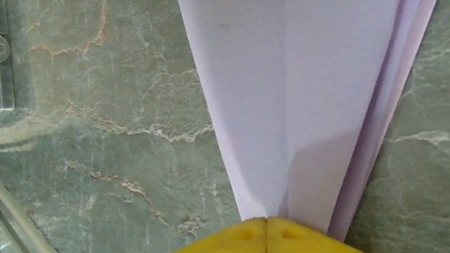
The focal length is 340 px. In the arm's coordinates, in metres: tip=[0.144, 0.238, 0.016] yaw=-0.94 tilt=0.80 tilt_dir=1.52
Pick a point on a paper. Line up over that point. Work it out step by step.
Paper: at (306, 20)
Spot straight below the gripper: (280, 230)
Offset right in the image ≈ 0.011 m
Offset up in the image ≈ 0.058 m
Image right, in the arm's axes = (cos(yaw), sin(yaw)) = (cos(-0.94), sin(-0.94)) = (0.590, -0.808)
Image up, in the arm's axes = (-sin(yaw), cos(yaw)) = (0.808, 0.590)
Move = offset right × image right + offset up × image up = 0.011 × (0.590, -0.808) + 0.058 × (0.808, 0.590) = (0.053, 0.025) m
New position = tip + move = (0.144, 0.238) + (0.053, 0.025) = (0.197, 0.263) m
Distance to move = √(0.053² + 0.025²) = 0.059 m
Already lined up (within 0.02 m)? 0.059 ≥ 0.02, so no
